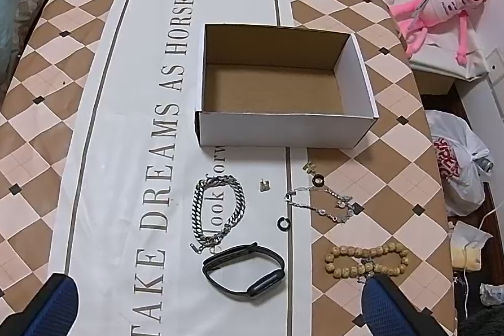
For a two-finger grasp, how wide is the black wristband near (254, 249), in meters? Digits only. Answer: 0.071
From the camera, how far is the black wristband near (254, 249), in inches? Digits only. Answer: 13.1
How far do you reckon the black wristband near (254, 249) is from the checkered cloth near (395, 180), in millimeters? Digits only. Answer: 189
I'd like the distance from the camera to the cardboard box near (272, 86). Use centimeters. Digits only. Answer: 41.0
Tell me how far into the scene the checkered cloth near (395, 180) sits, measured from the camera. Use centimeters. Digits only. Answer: 36.9
